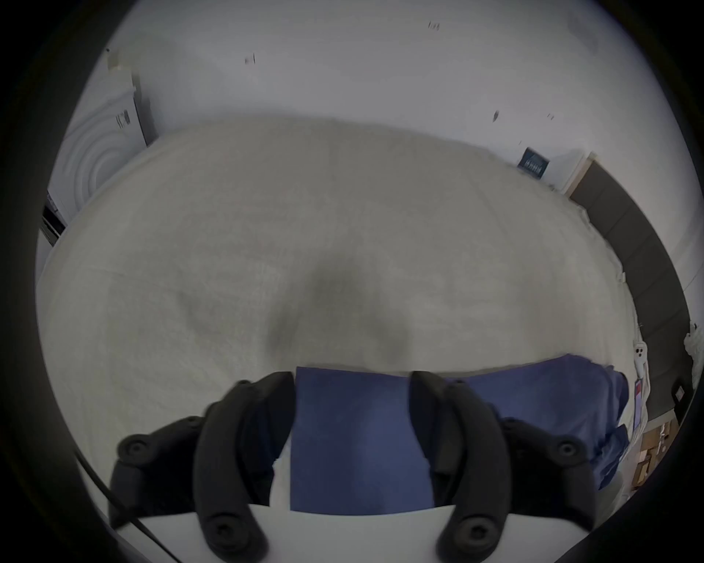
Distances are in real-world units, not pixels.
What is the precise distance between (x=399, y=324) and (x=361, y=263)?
7.6cm

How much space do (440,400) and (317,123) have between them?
27.56 inches

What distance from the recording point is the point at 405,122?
0.638 metres

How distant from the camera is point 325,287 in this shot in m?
0.201

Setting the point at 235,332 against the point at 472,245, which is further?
the point at 472,245

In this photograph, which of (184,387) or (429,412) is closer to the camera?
(429,412)

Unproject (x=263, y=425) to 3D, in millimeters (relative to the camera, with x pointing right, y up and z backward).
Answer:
(-36, -59, -67)

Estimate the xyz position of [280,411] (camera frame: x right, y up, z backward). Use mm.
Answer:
(-35, -64, -86)

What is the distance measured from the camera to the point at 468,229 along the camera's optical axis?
0.284 m

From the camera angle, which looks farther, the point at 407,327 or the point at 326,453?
the point at 407,327

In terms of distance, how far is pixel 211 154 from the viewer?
0.349 meters

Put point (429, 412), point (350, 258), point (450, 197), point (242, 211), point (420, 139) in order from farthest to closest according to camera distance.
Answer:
point (420, 139) → point (450, 197) → point (242, 211) → point (350, 258) → point (429, 412)

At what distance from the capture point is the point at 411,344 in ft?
0.593

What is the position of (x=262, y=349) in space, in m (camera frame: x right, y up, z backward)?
(-0.077, -0.058, -0.162)

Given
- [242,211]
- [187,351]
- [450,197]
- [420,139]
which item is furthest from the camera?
[420,139]

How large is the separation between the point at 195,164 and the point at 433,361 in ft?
1.818

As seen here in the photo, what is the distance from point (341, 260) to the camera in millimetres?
220

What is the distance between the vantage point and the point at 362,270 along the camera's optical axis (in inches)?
8.53

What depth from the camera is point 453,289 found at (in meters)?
0.219

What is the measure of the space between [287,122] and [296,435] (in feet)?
2.402

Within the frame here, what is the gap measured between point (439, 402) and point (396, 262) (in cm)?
17.1

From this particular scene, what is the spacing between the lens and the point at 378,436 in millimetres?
137

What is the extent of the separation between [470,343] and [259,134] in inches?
24.68
